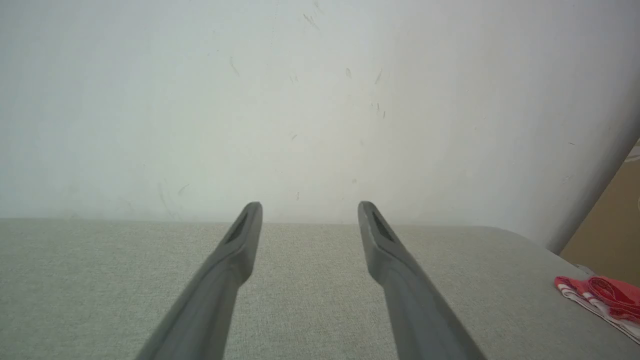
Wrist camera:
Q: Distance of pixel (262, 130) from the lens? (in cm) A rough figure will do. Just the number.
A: 46
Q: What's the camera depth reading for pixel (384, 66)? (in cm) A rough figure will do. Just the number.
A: 47
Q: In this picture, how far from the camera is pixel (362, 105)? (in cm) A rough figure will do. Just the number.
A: 49
